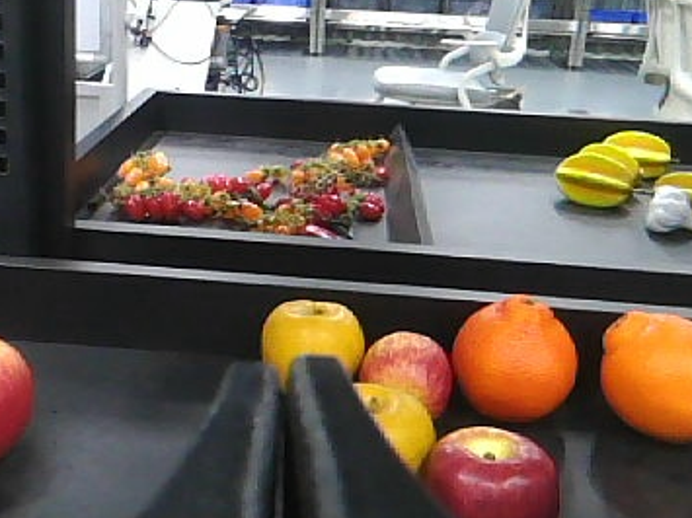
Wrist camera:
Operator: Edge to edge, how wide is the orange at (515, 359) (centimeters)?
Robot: 9.1
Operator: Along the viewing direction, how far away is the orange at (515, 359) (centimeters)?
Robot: 71.6
